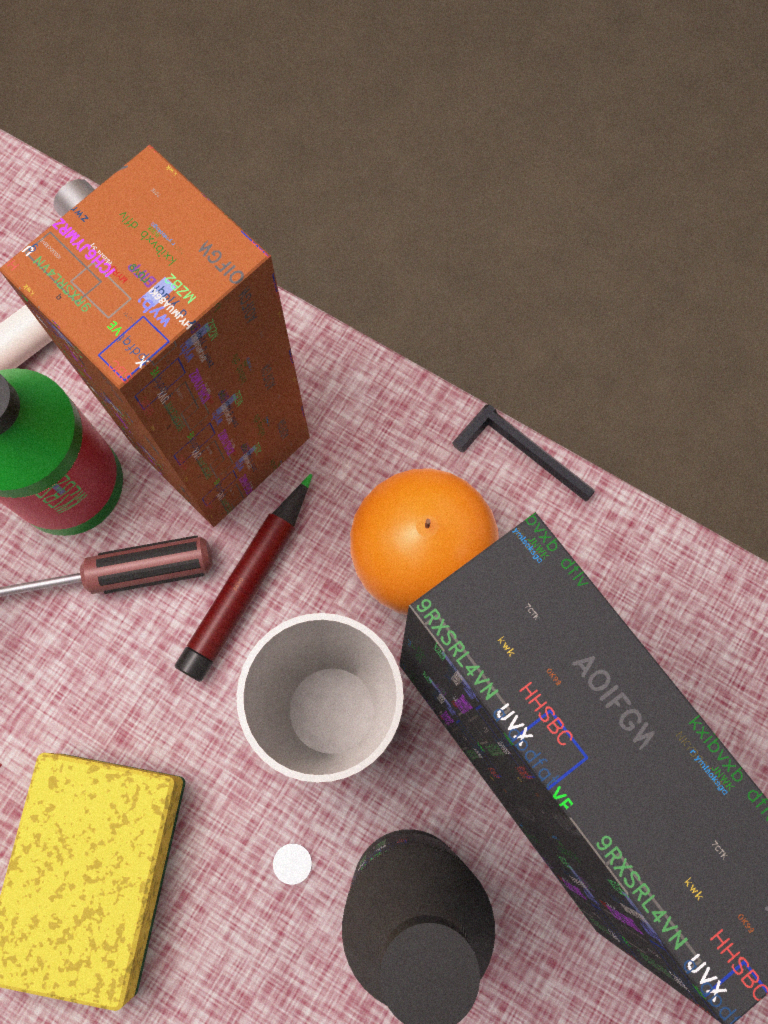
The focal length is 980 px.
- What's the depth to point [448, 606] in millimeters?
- roughly 351 millimeters
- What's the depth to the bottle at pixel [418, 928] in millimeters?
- roughly 297 millimeters
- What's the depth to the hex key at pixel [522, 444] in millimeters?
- roughly 572 millimeters
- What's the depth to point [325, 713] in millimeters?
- roughly 536 millimeters
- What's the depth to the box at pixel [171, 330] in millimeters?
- roughly 367 millimeters
